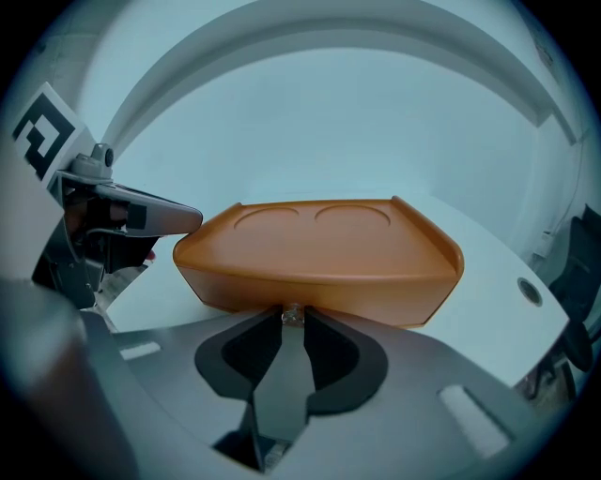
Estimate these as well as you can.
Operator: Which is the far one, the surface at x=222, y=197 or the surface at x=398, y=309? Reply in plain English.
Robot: The surface at x=222, y=197 lies farther out.
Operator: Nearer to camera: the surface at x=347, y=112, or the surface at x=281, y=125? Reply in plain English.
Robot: The surface at x=347, y=112 is in front.
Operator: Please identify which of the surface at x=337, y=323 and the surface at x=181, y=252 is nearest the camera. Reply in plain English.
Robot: I'd say the surface at x=337, y=323.
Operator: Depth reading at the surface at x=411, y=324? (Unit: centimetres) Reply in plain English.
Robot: Approximately 10.3 centimetres.
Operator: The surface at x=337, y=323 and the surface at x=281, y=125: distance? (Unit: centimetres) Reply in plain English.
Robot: It's about 60.6 centimetres.
